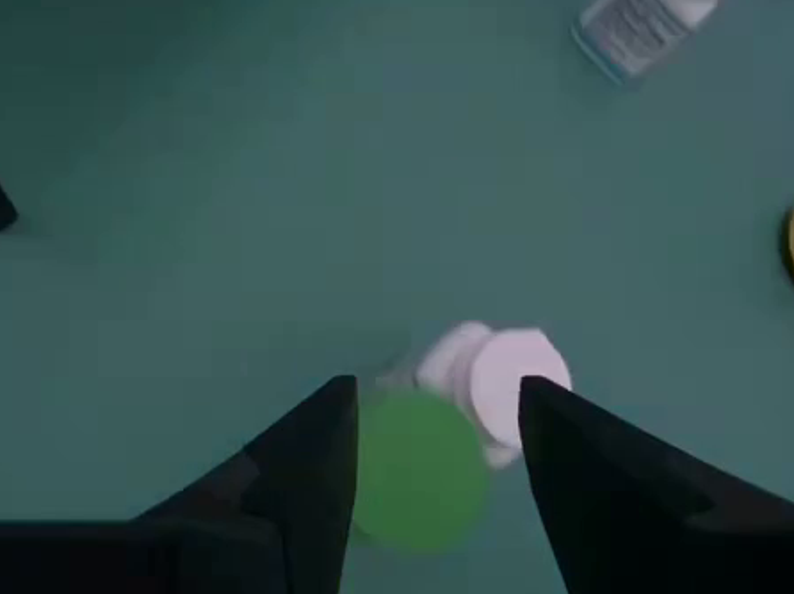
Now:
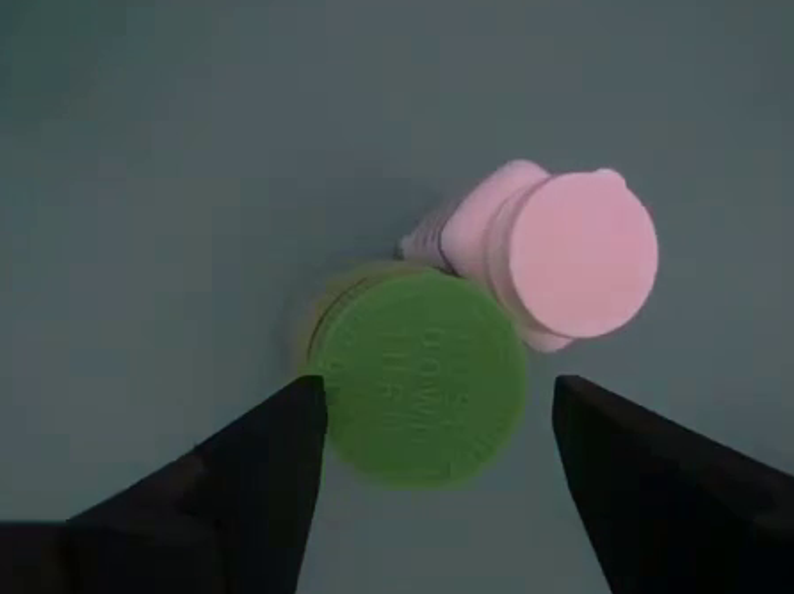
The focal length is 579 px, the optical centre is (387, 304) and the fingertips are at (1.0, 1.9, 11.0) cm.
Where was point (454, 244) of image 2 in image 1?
[428, 380]
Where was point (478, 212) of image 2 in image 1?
[444, 358]
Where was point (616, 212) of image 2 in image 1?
[542, 357]
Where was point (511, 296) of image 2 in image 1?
[473, 417]
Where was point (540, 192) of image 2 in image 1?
[488, 345]
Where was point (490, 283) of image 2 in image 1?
[456, 407]
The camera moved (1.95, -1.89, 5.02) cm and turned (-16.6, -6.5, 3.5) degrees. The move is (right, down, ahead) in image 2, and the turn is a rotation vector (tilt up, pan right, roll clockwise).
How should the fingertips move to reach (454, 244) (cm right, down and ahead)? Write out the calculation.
In image 1: (428, 380)
Lens distortion: small
With the camera's turn undone = (428, 380) rotated by (16.6, 6.5, -3.5) degrees = (495, 206)
Shift in x = 495 − 454 = 41 px
Pixels from centre = 495 − 387 = 108 px
Depth = (focal length × move right − pixels from centre × move ahead) ÷ shift = (579 × 1.95 − 108 × 5.02) ÷ 41 = (1129.05 − 542.16) ÷ 41 = 586.89 ÷ 41 = 14.3 cm
Right of the camera = (x − centre x) × depth ÷ focal length = (454 − 387) × 14.3 ÷ 579 = 1.7 cm
Down from the camera = (y − centre y) × depth ÷ focal length = (244 − 304) × 14.3 ÷ 579 = -1.5 cm
Offset = (right, down, depth) − fingertips = (1.7, -1.5, 14.3) − (1.0, 1.9, 11.0) = (0.7, -3.4, 3.3) cm
Between the fingers? no
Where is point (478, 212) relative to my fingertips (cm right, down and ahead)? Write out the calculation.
In image 1: (444, 358)
Lens distortion: small
With the camera's turn undone = (444, 358) rotated by (16.6, 6.5, -3.5) degrees = (511, 182)
Shift in x = 511 − 478 = 33 px
Pixels from centre = 511 − 387 = 124 px
Depth = (focal length × move right − pixels from centre × move ahead) ÷ shift = (579 × 1.95 − 124 × 5.02) ÷ 33 = (1129.05 − 622.48) ÷ 33 = 506.57 ÷ 33 = 15.4 cm
Right of the camera = (x − centre x) × depth ÷ focal length = (478 − 387) × 15.4 ÷ 579 = 2.4 cm
Down from the camera = (y − centre y) × depth ÷ focal length = (212 − 304) × 15.4 ÷ 579 = -2.4 cm
Offset = (right, down, depth) − fingertips = (2.4, -2.4, 15.4) − (1.0, 1.9, 11.0) = (1.4, -4.3, 4.4) cm
Between the fingers? no
